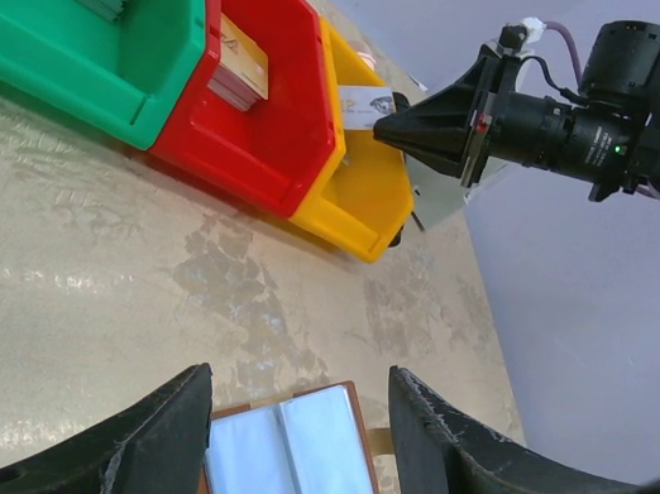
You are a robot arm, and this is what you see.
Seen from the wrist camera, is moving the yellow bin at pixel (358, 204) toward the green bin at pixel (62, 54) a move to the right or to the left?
left

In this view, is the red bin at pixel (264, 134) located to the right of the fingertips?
No.

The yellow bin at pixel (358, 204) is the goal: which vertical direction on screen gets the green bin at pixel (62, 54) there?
down

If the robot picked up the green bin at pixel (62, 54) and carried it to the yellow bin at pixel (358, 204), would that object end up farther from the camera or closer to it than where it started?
farther

